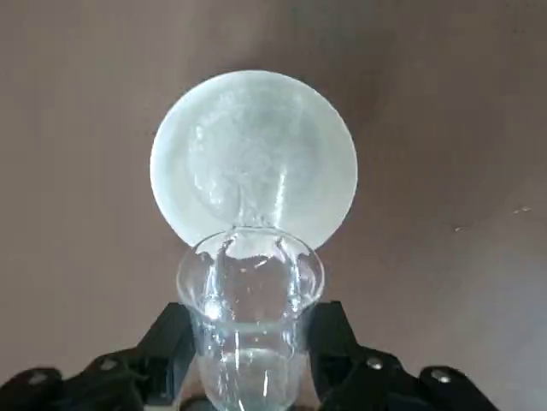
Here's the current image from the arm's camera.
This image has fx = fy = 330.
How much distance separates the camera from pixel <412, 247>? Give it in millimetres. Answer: 265 millimeters
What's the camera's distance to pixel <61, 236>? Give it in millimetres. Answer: 254 millimeters
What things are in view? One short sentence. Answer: A clear cup, a white bowl and two black gripper fingers are in view over a brown surface.
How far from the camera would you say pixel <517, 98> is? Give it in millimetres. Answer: 219 millimeters
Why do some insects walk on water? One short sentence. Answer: Surface tension holds up their light bodies.
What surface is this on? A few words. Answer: A plain, brown, slightly shiny surface.
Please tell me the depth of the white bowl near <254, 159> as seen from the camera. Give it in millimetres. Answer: 211 millimeters
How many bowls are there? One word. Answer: One
